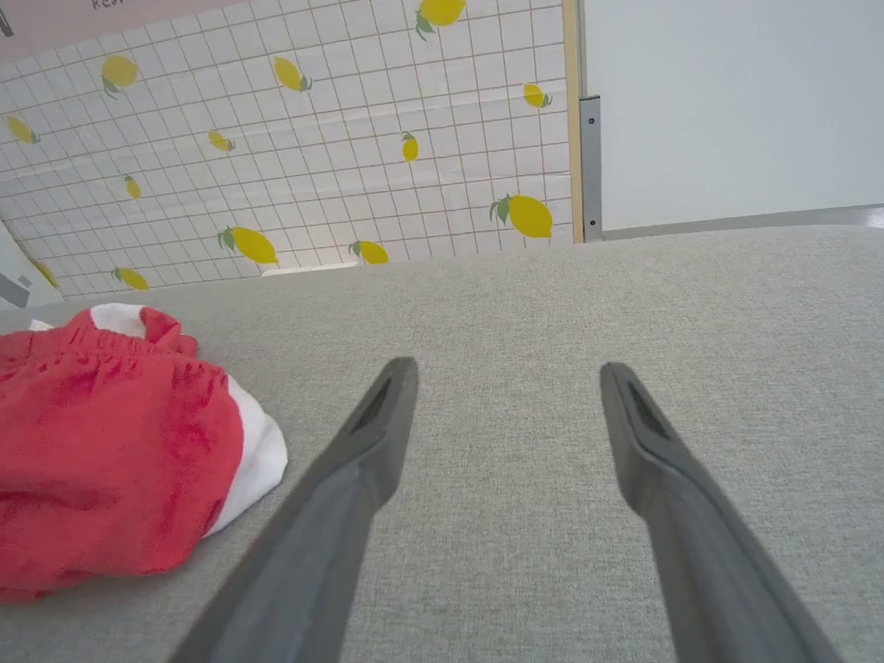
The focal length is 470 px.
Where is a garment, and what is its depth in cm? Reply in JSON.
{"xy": [110, 446], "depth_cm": 17.8}
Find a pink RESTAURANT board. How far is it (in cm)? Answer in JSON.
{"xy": [223, 171], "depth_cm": 88.1}
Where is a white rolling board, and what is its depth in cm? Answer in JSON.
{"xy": [814, 101], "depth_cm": 89.5}
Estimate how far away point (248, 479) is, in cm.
21.4
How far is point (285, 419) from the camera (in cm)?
26.0
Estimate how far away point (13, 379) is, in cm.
17.9
